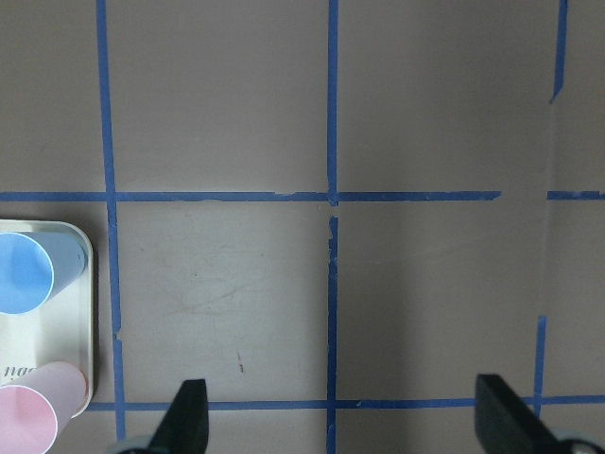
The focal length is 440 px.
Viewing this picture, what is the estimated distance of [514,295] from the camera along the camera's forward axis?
49.6cm

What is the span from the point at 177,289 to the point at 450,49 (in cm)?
39.3

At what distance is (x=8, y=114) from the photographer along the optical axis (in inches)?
18.16

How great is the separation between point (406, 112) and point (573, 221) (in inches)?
8.83

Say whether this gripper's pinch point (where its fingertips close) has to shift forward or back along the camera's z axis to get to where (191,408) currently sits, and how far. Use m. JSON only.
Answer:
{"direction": "back", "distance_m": 0.034}

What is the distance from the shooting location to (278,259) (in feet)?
1.592

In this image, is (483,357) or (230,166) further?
(483,357)

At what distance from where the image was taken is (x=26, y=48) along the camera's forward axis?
1.491 feet

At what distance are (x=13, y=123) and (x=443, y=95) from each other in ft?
1.503

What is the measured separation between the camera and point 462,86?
1.540 feet

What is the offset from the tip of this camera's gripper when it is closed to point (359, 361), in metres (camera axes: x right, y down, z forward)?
(0.050, 0.094, 0.340)

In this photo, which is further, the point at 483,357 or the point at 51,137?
the point at 483,357

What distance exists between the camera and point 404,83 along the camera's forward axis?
467mm

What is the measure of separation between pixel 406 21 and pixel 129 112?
306 millimetres

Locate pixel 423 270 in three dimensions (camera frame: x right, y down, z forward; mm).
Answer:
(132, 47, 490)

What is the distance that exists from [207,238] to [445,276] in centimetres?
26.8

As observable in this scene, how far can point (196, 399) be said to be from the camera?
132 millimetres

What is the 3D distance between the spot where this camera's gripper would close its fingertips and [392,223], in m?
0.340

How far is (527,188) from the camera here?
0.483 metres

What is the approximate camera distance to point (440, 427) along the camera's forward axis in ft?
1.678

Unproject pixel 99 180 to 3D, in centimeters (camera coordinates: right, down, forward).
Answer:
(-22.1, -5.2, 47.1)

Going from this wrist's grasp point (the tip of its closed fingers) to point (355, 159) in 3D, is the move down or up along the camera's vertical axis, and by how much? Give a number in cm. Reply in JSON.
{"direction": "up", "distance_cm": 13.3}

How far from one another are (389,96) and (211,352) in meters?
0.344

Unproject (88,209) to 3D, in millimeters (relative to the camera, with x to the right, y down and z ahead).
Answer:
(-234, -21, 474)
